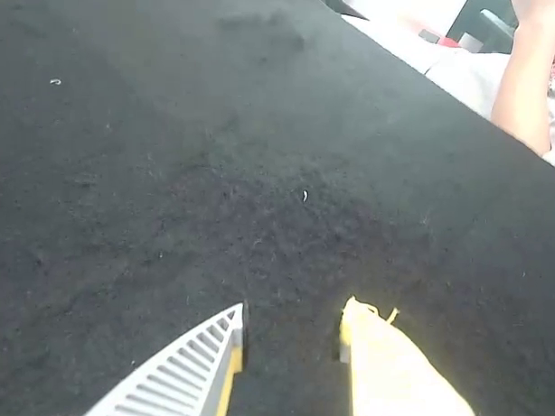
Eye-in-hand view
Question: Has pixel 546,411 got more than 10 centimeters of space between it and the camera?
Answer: Yes

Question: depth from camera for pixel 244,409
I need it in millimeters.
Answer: Around 183 millimeters

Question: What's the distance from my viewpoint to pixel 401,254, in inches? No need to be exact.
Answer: Around 10 inches

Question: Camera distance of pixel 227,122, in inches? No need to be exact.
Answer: Around 12 inches

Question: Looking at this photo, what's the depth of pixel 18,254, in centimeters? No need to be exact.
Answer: Around 20 centimeters

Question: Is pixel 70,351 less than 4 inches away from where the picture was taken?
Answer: No

